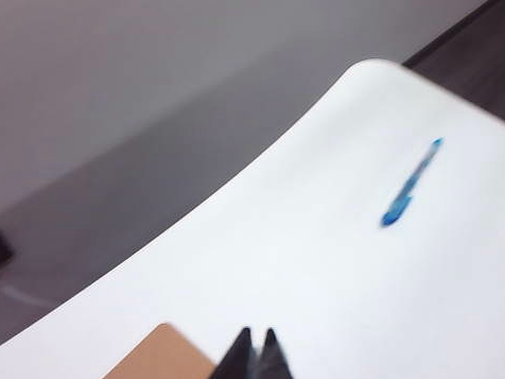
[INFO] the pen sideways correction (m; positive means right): 0.105
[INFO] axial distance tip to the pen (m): 0.349
